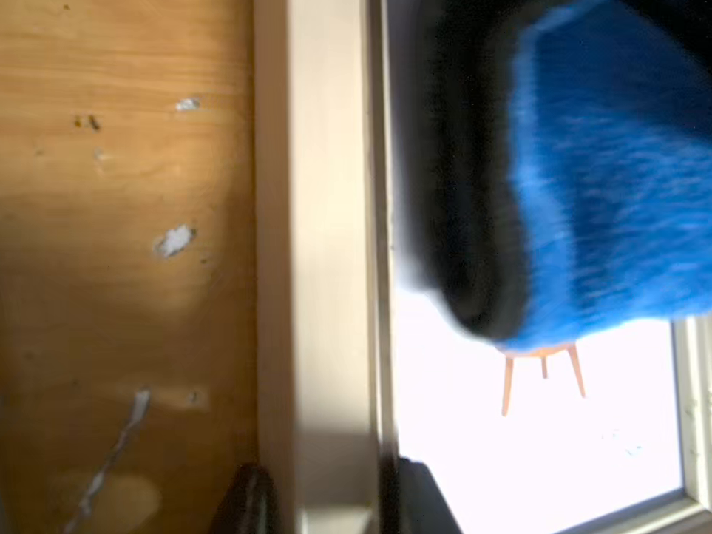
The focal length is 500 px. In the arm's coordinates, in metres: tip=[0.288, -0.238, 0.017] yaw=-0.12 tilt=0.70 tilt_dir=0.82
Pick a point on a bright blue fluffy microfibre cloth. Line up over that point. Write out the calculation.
Bright blue fluffy microfibre cloth: pixel (672, 185)
Going straight down, the gripper lands at: (315, 481)
Error right in the picture ≈ 0.056 m
Error up in the picture ≈ 0.052 m
Picture right, in the arm's axes = (cos(yaw), sin(yaw)) = (cos(-0.12), sin(-0.12)) = (0.993, -0.120)
Picture up, in the arm's axes = (-sin(yaw), cos(yaw)) = (0.120, 0.993)
Move = error right * picture right + error up * picture up = 0.056 * (0.993, -0.120) + 0.052 * (0.120, 0.993) = (0.062, 0.045) m
Goal = tip + move = (0.288, -0.238) + (0.062, 0.045) = (0.350, -0.193) m
Distance to move = sqrt(0.062^2 + 0.045^2) = 0.077 m
Lined up to begin with (within 0.02 m)? 0.077 >= 0.02, so no
